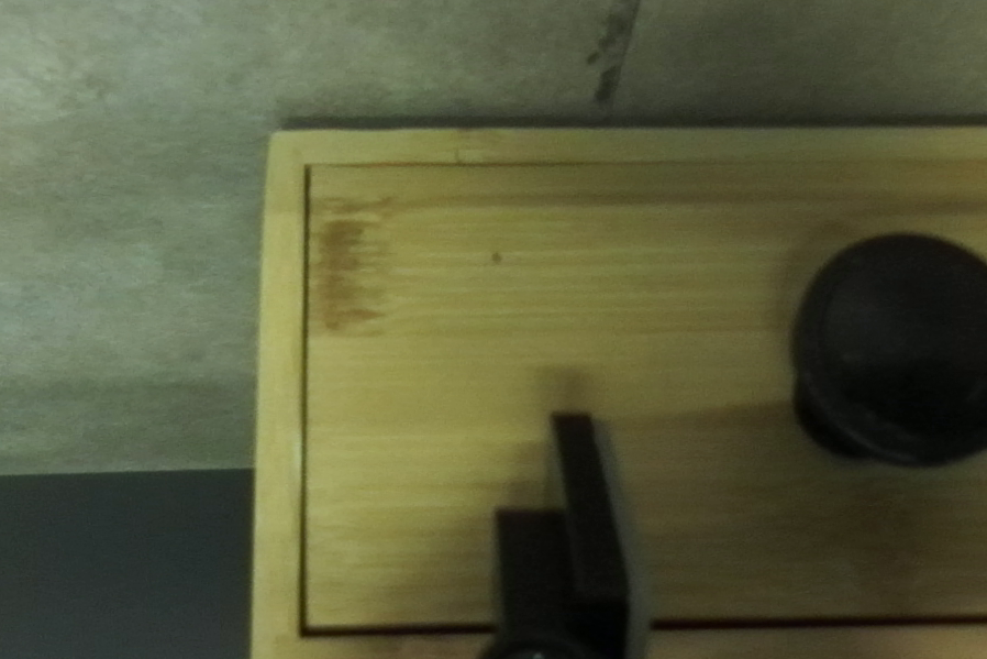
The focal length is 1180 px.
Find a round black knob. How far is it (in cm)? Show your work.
Position in the image: (915, 348)
Edges: (915, 234), (915, 467)
Size in the image = 467 - 234 = 233 px
Real size ≈ 3.1 cm
Distance = focal length * real size / size in the image = 1180 * 3.1 / 233 = 15.7 cm
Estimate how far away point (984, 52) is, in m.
0.168
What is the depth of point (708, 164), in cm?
17.3
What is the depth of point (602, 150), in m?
0.174
